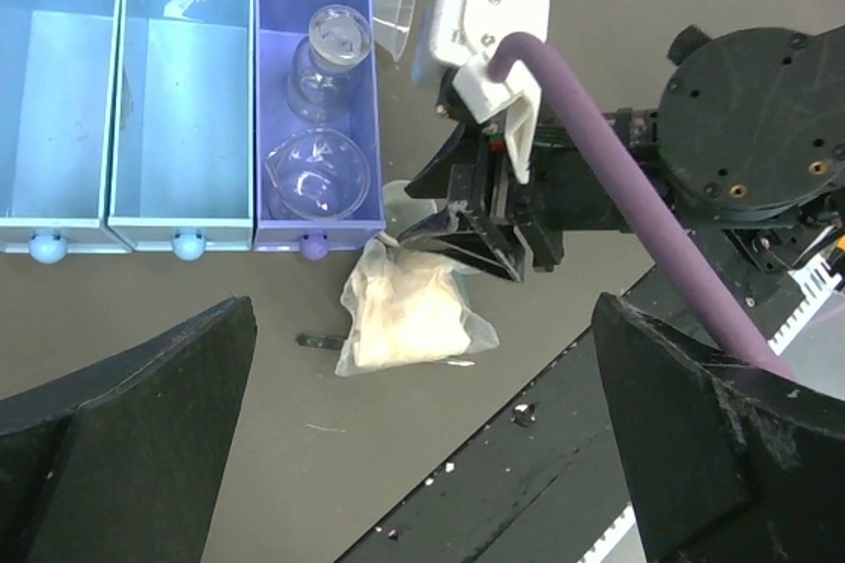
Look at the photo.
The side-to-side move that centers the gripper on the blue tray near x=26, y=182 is 10 inches to the left.
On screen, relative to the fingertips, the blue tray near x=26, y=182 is higher.
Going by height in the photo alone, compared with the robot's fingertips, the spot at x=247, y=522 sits lower.
